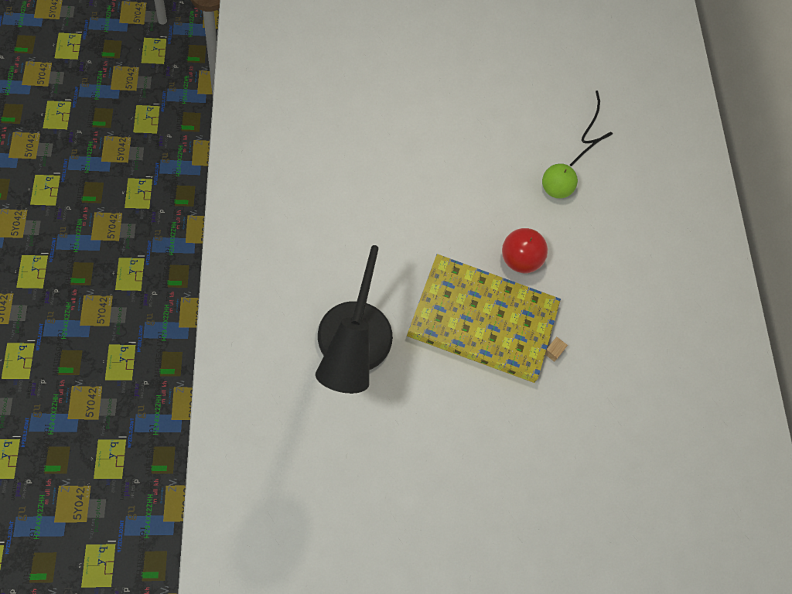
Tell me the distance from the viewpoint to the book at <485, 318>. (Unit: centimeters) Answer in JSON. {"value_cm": 156}
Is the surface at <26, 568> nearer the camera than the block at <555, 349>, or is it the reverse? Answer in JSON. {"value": "block at <555, 349>"}
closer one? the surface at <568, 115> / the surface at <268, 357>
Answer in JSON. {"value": "surface at <268, 357>"}
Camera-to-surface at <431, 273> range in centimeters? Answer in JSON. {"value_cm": 158}
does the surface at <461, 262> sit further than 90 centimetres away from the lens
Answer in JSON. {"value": true}
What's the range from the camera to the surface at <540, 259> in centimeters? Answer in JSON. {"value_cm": 158}
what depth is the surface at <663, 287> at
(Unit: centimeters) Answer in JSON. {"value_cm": 165}
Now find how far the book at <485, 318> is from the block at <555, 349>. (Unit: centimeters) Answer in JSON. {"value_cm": 14}
